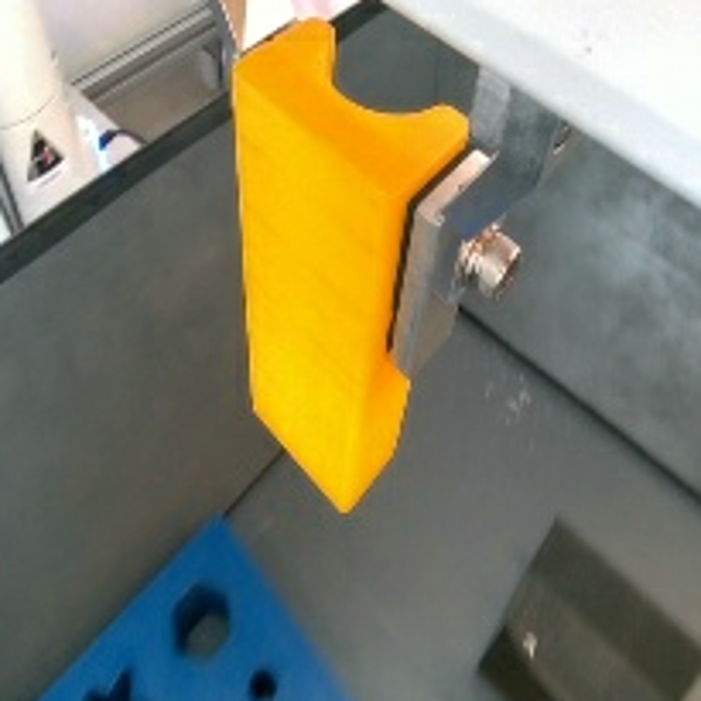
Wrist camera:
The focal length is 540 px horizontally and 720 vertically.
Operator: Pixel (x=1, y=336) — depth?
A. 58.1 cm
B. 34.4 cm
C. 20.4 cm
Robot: B. 34.4 cm
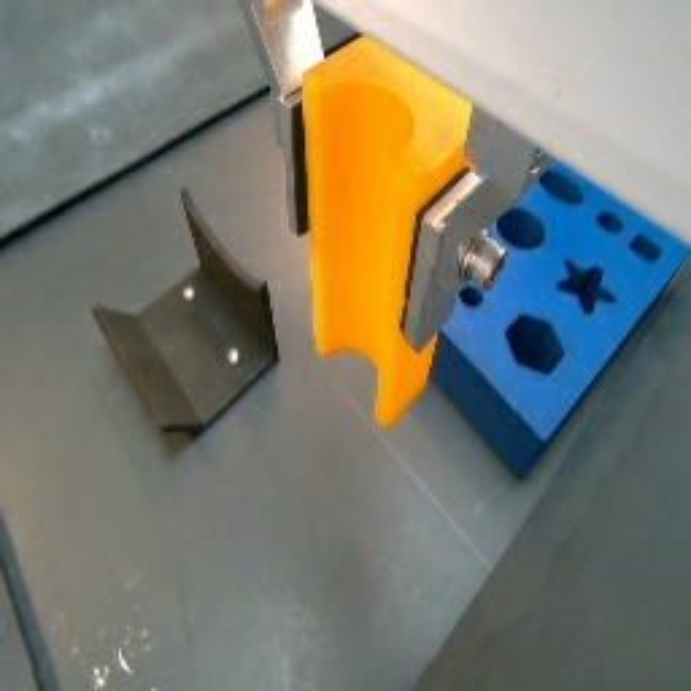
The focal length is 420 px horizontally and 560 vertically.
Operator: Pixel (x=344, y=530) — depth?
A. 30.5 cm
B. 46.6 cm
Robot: A. 30.5 cm
